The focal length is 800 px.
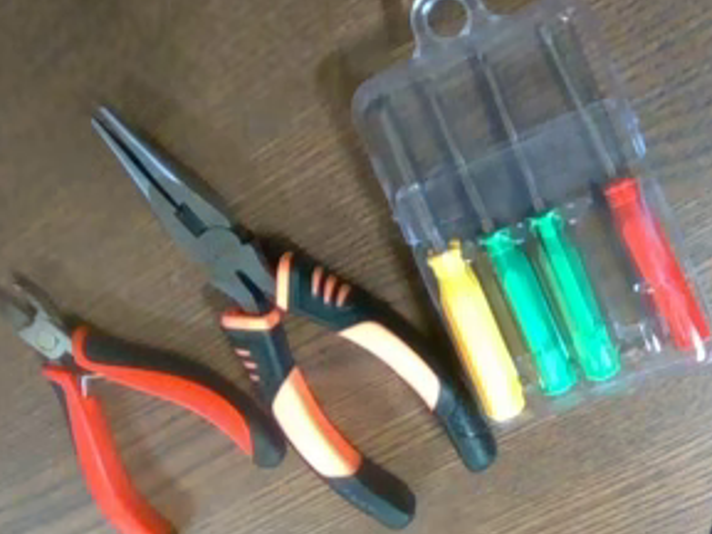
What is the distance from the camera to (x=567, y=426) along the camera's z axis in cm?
26.5

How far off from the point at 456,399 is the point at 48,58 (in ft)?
0.572

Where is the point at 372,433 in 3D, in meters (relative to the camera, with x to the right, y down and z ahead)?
(0.005, 0.056, 0.276)

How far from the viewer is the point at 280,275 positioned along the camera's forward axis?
0.826ft

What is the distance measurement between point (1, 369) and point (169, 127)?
0.114 m

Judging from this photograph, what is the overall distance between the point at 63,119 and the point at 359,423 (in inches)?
5.68

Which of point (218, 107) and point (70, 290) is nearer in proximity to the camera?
point (218, 107)

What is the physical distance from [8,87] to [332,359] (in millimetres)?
144

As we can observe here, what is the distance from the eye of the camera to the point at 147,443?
29.1cm

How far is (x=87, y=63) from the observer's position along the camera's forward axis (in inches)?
10.23

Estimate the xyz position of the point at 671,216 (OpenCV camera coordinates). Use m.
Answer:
(0.093, -0.015, 0.241)

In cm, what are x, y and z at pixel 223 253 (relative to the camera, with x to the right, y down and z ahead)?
(-4.2, -0.5, 25.5)

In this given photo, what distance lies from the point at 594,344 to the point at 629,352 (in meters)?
0.013

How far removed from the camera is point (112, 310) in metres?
0.280

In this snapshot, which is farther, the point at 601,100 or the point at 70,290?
the point at 70,290

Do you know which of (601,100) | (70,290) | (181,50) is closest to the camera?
(601,100)

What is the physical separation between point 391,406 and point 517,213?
0.261ft

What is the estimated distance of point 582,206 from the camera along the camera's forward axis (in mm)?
237

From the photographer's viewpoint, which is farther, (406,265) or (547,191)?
(406,265)

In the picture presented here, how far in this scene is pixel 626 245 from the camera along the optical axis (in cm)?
23.8

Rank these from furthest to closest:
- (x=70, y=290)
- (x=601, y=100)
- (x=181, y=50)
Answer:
(x=70, y=290)
(x=181, y=50)
(x=601, y=100)

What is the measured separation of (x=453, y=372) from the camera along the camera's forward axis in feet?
0.857

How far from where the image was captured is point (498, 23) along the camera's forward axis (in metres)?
0.231
